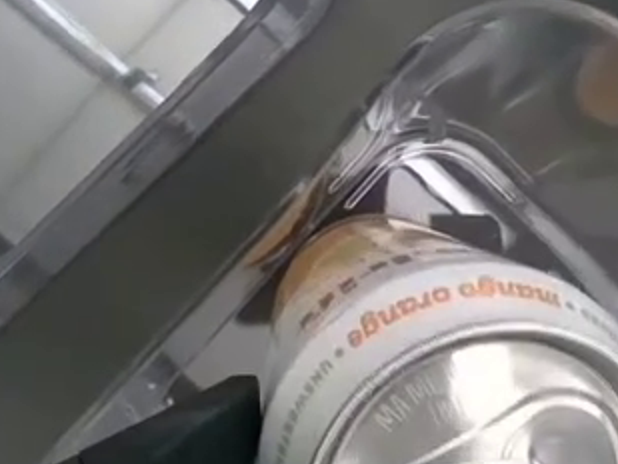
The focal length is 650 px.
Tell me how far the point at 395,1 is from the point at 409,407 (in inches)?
5.92

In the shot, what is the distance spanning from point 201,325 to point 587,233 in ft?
0.413

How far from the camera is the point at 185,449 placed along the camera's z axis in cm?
8.1

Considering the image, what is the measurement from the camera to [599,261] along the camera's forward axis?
200 millimetres

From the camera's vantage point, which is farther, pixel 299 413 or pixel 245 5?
pixel 245 5

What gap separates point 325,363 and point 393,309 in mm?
11

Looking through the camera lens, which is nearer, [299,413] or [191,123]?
[299,413]

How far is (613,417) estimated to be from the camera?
0.254 feet

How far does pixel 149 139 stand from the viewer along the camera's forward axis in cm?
20.2

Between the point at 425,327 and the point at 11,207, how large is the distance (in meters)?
0.162

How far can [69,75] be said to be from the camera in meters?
0.201

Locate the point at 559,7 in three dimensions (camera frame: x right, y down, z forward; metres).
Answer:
(0.077, -0.069, 0.194)

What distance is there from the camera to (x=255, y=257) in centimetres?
20.4

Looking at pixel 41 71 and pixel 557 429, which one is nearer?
pixel 557 429

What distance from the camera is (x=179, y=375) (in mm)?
208

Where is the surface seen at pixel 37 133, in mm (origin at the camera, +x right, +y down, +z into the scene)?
(-76, -27, 203)

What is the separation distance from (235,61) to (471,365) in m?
0.145

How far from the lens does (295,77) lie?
0.199m

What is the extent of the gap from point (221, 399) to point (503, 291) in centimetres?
4.3

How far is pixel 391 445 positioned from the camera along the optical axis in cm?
7.6

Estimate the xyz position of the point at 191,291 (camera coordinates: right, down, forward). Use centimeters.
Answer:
(-3.5, 1.8, 20.5)
